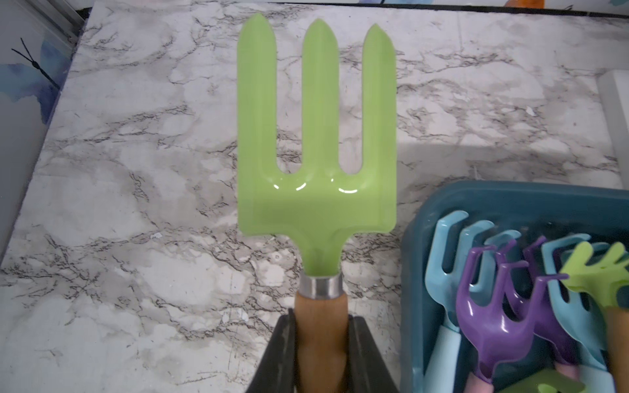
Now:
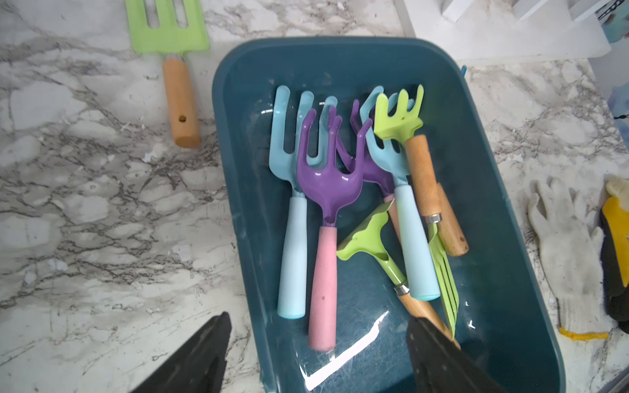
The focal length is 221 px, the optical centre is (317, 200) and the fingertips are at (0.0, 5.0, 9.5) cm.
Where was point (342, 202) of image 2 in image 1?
[504, 356]
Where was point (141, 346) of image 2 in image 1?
out of view
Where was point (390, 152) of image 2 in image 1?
[577, 308]
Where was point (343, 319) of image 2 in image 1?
out of view
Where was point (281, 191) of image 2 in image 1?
[432, 308]
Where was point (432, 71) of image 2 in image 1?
out of view
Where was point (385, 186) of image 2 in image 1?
[562, 347]
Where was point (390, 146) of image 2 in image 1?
[577, 300]
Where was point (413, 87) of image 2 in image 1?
[626, 237]
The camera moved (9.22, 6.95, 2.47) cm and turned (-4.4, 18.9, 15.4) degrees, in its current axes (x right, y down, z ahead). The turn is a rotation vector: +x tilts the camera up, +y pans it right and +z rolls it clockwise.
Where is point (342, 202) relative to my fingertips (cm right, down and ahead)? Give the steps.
In image 1: (504, 356)
Lens distortion: small
Corrected for the turn = (504, 356) rotated by (4.4, -18.9, -15.4) degrees = (423, 272)
Parallax in x = 423 - 342 = 81 px
Pixels from centre = 423 - 317 = 106 px
Depth = (focal length × move right - pixels from centre × move ahead) / parallax = (221 × 9.22 - 106 × 2.47) / 81 = (2037.62 - 261.82) / 81 = 1775.8 / 81 = 21.9 cm
Right of the camera = (x - centre x) × depth / focal length = (342 - 317) × 21.9 / 221 = 2.5 cm
Down from the camera = (y - centre y) × depth / focal length = (202 - 200) × 21.9 / 221 = 0.2 cm
Offset = (right, down, depth) - fingertips = (2.5, 0.2, 21.9) - (0.0, 5.0, 9.5) = (2.5, -4.8, 12.4) cm
Would closing now pinch that exact spot? no
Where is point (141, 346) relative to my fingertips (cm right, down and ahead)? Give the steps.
In image 1: out of view, so can't triangulate
Depth by eye ≈ 17.9 cm
Right of the camera ≈ -14.4 cm
Down from the camera ≈ 11.1 cm
Offset = (right, down, depth) - fingertips = (-14.4, 11.1, 17.9) - (0.0, 5.0, 9.5) = (-14.4, 6.1, 8.4) cm
Would closing now pinch that exact spot? no
